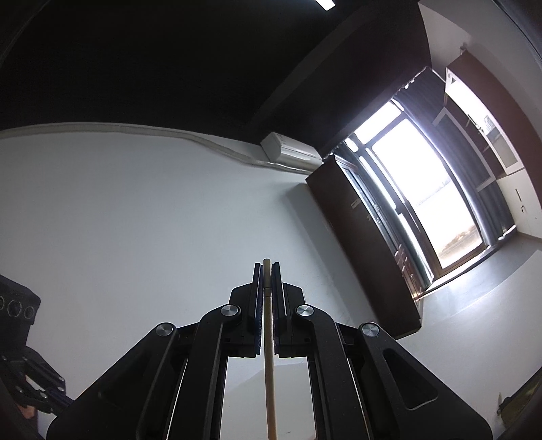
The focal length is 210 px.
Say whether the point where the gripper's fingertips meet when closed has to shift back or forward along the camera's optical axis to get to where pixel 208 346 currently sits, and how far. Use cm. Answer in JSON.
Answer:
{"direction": "back", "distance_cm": 6.8}

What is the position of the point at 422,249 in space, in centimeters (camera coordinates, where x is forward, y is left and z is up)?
(225.9, -205.4, -38.1)

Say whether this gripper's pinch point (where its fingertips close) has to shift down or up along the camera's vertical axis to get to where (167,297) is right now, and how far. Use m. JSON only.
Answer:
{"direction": "down", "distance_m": 0.291}

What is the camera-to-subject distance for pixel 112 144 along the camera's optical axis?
94.4 cm

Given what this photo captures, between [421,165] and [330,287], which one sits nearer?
[330,287]

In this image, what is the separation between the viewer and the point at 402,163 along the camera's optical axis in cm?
241.2

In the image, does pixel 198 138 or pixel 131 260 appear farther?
pixel 198 138

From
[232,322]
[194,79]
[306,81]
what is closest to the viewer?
[232,322]

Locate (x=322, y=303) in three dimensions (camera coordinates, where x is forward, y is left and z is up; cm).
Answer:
(139.1, -37.3, -58.9)

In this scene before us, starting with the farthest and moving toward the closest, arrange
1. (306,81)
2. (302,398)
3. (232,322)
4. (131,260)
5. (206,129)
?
1. (306,81)
2. (206,129)
3. (131,260)
4. (302,398)
5. (232,322)

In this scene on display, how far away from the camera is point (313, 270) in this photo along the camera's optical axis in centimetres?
151.7

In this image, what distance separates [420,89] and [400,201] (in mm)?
1649

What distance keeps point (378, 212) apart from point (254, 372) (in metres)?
1.942

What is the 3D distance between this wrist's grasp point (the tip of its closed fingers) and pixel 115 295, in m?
0.836

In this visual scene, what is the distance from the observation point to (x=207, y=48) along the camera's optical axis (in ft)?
3.792

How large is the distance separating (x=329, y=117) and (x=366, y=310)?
2.292 meters

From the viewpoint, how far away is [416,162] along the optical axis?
89.04 inches

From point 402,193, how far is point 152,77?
312.6 cm

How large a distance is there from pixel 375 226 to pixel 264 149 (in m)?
1.327

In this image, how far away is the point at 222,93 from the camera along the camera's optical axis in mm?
1610

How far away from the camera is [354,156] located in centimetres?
276.6

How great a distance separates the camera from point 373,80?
1932 mm

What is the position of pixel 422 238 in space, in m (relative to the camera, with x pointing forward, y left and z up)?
(2.262, -2.039, -0.224)

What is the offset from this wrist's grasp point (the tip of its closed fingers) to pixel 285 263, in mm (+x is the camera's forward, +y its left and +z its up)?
(1245, -96, -244)

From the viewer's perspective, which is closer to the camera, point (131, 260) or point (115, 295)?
point (115, 295)

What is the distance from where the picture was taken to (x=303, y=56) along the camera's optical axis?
1576 mm

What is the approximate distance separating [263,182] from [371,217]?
102.8cm
